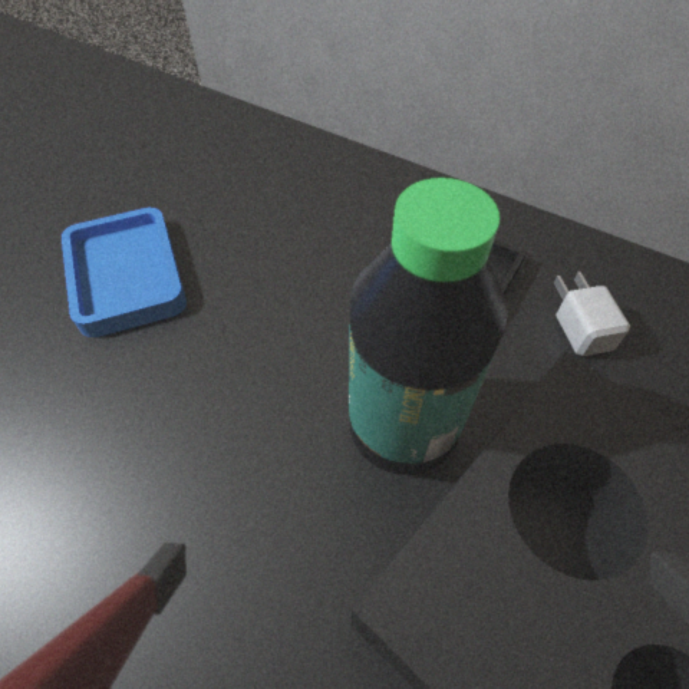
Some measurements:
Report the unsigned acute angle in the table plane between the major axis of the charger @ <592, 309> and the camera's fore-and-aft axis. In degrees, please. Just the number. 11
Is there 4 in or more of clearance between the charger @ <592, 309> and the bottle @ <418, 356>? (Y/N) N
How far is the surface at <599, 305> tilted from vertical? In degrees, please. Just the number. 90
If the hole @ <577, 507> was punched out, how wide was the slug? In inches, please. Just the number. 2
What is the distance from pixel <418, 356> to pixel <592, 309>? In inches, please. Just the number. 6
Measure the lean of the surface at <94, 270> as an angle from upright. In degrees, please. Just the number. 90
